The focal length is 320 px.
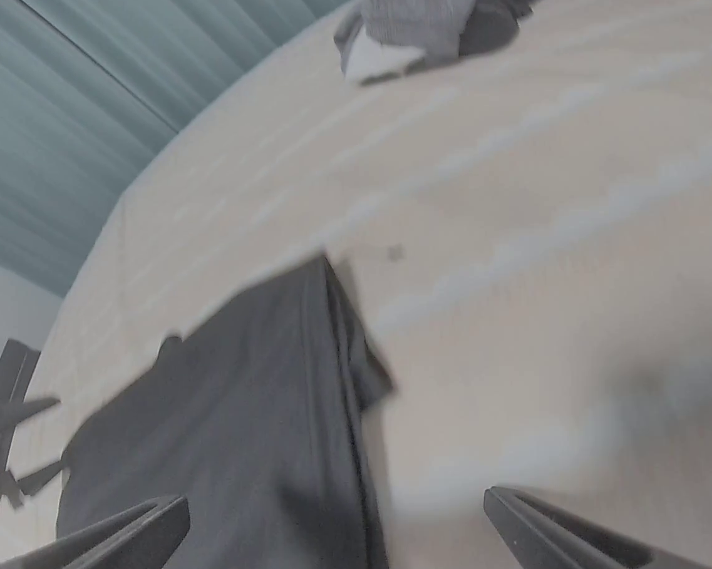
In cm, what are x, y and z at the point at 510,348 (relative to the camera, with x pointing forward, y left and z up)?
(10.9, -5.5, -2.1)

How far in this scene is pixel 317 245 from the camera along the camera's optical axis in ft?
0.659

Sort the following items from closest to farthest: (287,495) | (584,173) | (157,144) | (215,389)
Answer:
(287,495)
(584,173)
(215,389)
(157,144)

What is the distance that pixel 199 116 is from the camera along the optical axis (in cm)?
105.8

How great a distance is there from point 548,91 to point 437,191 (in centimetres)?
10.4

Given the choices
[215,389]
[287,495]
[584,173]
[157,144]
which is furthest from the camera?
[157,144]

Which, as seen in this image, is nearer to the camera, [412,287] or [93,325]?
[412,287]

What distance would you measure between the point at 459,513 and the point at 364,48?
0.363 m

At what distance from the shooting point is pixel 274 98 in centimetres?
49.9

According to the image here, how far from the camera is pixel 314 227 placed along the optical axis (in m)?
0.213

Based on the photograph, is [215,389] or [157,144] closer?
[215,389]

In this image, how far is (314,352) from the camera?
5.47 inches

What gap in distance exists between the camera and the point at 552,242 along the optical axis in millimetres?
123

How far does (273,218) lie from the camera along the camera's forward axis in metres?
0.250

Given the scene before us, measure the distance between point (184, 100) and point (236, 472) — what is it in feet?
5.309

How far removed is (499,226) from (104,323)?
1.617ft

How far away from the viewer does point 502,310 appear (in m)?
0.118

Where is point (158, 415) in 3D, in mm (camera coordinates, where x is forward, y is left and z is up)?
(173, 126, -81)

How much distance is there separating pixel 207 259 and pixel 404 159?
0.191m

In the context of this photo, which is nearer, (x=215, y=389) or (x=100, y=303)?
(x=215, y=389)

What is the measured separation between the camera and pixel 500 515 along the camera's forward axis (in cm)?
7.4

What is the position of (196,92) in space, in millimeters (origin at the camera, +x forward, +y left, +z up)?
(1246, 671, 868)

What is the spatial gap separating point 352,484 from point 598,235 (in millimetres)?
134
